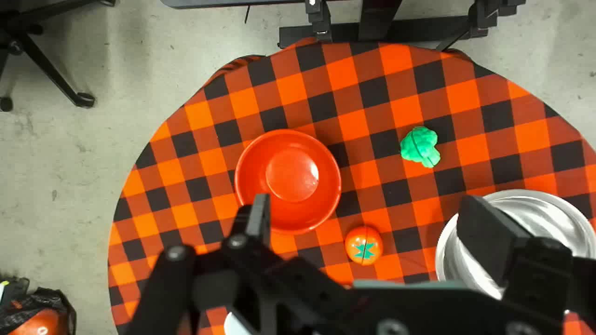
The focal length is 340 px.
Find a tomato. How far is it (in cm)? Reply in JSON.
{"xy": [364, 245], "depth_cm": 52.7}
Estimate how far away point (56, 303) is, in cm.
170.4
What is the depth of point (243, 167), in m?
0.55
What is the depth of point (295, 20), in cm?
125.2
